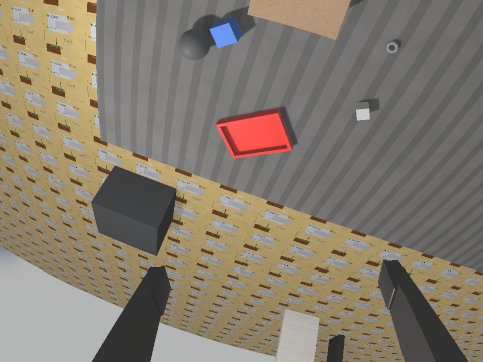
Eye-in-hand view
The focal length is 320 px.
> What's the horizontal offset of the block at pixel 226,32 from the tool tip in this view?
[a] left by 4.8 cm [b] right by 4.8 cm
a
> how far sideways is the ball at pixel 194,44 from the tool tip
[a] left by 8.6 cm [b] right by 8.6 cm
a
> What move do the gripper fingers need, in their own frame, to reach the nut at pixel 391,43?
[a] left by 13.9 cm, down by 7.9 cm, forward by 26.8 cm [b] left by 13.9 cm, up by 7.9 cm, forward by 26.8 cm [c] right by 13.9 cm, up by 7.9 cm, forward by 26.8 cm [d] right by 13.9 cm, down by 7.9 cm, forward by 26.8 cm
c
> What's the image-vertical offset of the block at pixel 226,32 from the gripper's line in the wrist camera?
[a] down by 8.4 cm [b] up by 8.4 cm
b
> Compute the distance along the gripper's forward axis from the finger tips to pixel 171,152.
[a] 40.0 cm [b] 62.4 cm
a
